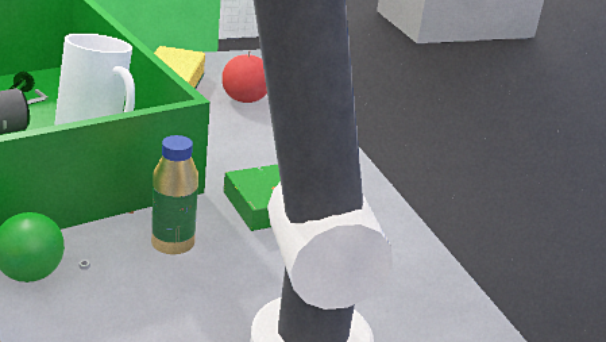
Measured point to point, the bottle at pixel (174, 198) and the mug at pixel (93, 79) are 18.3 centimeters apart.
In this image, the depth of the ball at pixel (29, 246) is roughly 77.7 centimeters.
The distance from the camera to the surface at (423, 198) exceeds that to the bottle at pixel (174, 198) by 140.0 centimeters.
